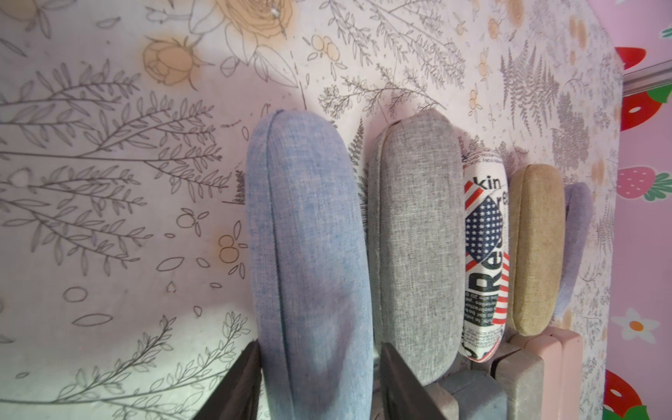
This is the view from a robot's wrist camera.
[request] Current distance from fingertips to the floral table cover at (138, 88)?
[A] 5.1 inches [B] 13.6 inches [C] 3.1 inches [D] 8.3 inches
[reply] [A]
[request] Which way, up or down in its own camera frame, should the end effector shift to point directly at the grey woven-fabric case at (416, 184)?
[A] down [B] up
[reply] [B]
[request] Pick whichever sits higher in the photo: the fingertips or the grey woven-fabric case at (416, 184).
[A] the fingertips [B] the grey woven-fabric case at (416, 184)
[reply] [B]
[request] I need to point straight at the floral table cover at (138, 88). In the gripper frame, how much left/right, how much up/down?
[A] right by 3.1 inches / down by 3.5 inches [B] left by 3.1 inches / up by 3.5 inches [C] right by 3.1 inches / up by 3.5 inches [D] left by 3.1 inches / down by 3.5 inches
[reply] [B]
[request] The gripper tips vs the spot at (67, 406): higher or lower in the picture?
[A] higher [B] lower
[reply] [A]
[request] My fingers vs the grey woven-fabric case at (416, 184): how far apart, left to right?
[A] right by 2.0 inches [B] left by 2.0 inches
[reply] [A]
